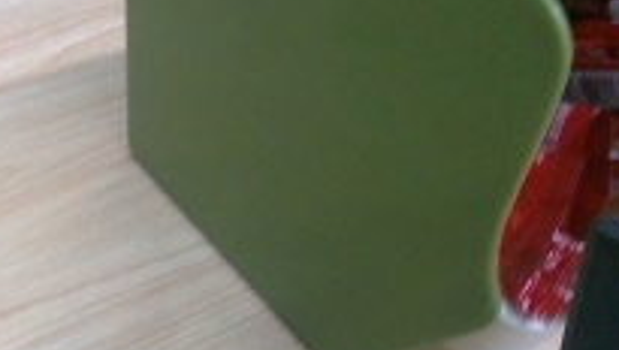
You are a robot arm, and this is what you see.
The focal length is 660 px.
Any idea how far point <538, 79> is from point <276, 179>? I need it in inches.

The distance is about 3.2 inches.

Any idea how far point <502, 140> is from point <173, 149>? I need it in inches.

The distance is about 4.9 inches.

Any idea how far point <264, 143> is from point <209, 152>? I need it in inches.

The distance is about 1.2 inches.

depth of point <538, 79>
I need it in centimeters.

Roughly 11.7 centimeters from the viewpoint.

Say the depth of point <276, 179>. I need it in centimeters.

The depth is 18.2 centimeters.

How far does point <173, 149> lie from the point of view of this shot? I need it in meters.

Close to 0.221 meters.

